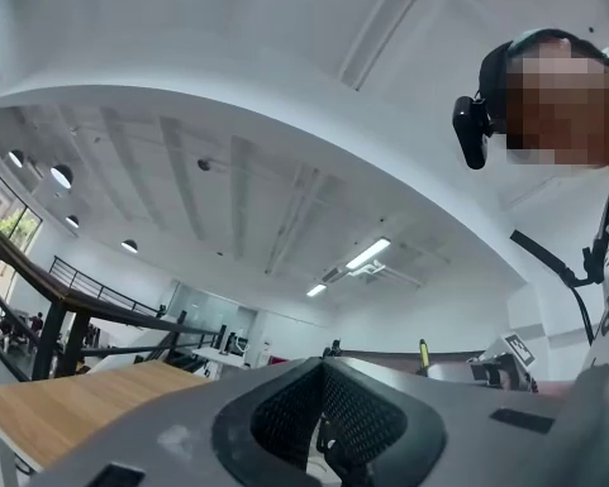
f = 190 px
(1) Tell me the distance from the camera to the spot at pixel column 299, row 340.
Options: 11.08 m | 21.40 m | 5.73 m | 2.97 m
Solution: 5.73 m
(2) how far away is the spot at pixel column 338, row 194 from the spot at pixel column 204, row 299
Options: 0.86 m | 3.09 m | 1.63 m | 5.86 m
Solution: 5.86 m
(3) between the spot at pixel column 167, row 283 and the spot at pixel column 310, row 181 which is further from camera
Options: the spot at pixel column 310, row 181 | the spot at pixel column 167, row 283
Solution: the spot at pixel column 167, row 283
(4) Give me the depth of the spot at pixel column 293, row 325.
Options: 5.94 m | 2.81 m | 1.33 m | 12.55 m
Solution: 5.94 m
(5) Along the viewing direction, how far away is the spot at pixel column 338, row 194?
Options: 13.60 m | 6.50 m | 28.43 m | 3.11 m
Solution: 3.11 m
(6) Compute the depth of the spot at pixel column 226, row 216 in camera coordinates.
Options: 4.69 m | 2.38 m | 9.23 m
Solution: 4.69 m
